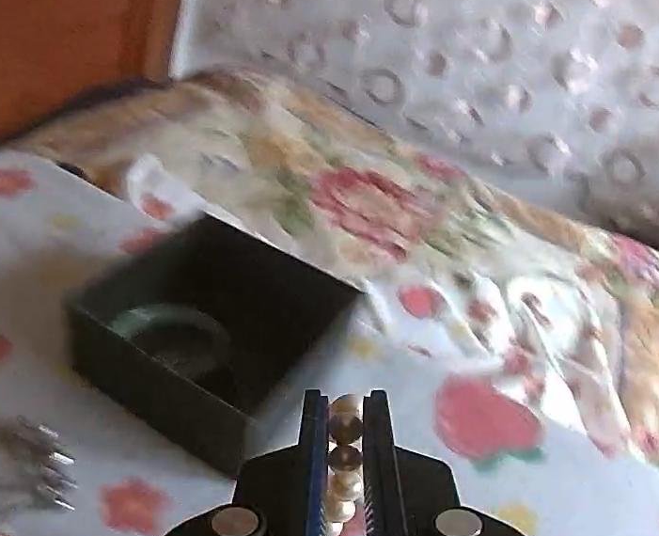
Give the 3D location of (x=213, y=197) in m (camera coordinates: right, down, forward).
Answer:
(-0.208, -0.125, 1.023)

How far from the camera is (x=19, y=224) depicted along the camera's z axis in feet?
1.368

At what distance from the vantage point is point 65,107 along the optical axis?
44.95 inches

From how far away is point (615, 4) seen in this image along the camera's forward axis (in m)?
1.623

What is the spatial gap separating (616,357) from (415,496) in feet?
3.177

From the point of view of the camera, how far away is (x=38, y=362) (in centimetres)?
31.8

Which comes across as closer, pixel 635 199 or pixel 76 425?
pixel 76 425

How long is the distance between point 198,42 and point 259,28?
30.3 cm

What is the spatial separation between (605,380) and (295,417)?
671mm

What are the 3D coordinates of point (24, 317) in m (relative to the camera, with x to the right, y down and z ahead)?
(-0.200, 0.032, 0.342)

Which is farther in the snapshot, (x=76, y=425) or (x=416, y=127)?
(x=416, y=127)

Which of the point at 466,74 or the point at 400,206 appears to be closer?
the point at 400,206

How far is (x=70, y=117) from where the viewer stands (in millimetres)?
1088

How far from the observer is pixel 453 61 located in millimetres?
1945

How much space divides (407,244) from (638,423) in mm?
519

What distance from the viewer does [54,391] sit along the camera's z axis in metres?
0.305

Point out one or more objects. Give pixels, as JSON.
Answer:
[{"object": "long pale bead necklace", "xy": [344, 484]}]

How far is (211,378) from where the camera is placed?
1.096 feet
